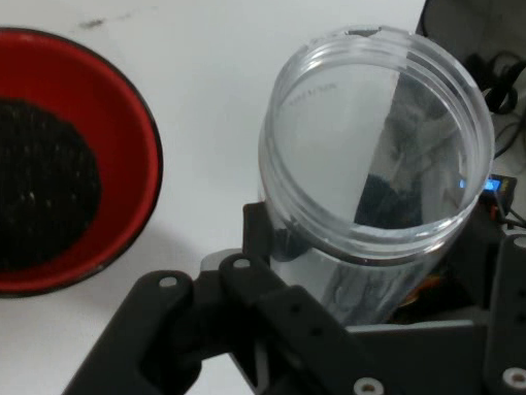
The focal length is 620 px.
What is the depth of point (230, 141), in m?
0.458
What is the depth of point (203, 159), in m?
0.445
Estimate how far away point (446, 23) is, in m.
1.354
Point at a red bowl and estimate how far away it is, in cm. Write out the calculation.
Pixel: (138, 129)
Edge pixels: (44, 33), (44, 292)
Apparent size = 292 - 33 = 259 px
Actual size ≈ 14.9 cm
Distance = focal length · actual size / apparent size = 620 · 14.9 / 259 = 35.7 cm
